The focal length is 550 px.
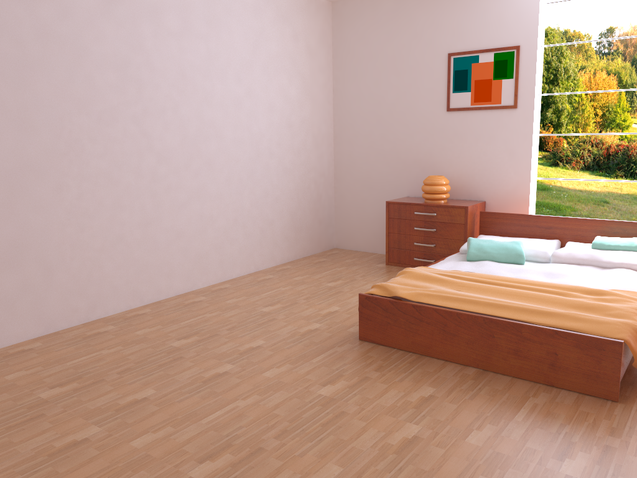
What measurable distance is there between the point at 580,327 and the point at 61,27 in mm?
3487

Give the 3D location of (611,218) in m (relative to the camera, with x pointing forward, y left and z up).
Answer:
(6.34, -3.36, 0.24)

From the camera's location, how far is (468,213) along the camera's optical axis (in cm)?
475

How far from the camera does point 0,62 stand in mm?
3230

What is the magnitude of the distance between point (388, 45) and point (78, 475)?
460cm

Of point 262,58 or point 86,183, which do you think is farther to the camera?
point 262,58

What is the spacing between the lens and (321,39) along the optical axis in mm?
5621

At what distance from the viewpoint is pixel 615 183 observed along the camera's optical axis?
20.5ft

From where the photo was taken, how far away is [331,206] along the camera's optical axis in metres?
6.04

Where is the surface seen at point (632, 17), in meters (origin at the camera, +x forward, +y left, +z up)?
(5.90, -3.36, 2.37)

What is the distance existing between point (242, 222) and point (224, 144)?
0.72 meters

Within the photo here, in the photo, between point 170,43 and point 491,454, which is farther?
point 170,43

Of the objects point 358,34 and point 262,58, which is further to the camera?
point 358,34

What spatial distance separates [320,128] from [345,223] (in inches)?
41.5

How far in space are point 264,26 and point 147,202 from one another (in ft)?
6.52

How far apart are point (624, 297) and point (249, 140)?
323cm

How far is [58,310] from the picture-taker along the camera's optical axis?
3655 mm

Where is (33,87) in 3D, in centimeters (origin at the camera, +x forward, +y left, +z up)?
(339, 175, 93)

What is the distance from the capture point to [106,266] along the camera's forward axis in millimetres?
3907

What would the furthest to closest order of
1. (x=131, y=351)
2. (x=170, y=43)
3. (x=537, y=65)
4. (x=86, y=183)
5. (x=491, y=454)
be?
(x=537, y=65) > (x=170, y=43) > (x=86, y=183) > (x=131, y=351) > (x=491, y=454)

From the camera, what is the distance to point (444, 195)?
5.00 metres

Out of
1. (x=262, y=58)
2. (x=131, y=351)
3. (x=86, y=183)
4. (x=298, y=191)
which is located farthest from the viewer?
(x=298, y=191)

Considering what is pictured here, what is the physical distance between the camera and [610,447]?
2199 millimetres
